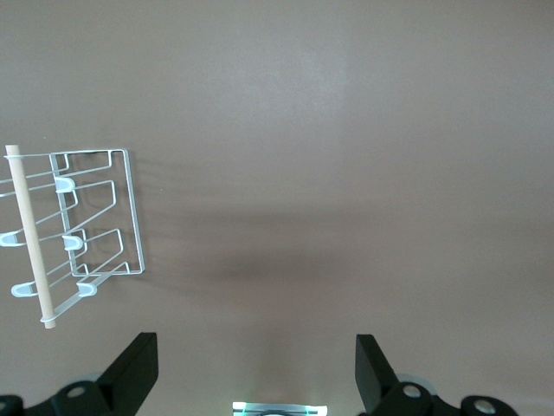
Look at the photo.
[request] Depth of the rack seen at (133, 211) from the viewer in cm? Reply in plain English.
[reply] The z-distance from the camera to the rack seen at (133, 211) is 61.4 cm.
[request] dist the point at (330, 188) to the rack seen at (133, 211) in cm? Reply in plain English.
[reply] From the point at (330, 188) to the rack seen at (133, 211) it is 36.1 cm.
[request] Is the point at (330, 188) less than 100 cm out from the lens? Return a boolean.
[reply] true
[request] Give me the range from the camera to the point at (422, 332). Report lengths in cm. Reply in plain English.
[reply] The depth of the point at (422, 332) is 66.5 cm.
[request] Tell me the distance from the viewpoint to the point at (132, 293). Report lengths in cm. Reply in plain English.
[reply] Looking through the camera, the point at (132, 293) is about 65.5 cm away.
